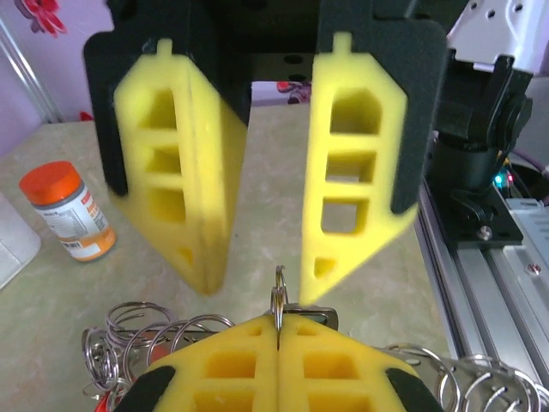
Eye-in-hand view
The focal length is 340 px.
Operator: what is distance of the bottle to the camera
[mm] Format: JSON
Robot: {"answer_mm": 343}
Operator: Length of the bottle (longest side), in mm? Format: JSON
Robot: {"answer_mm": 115}
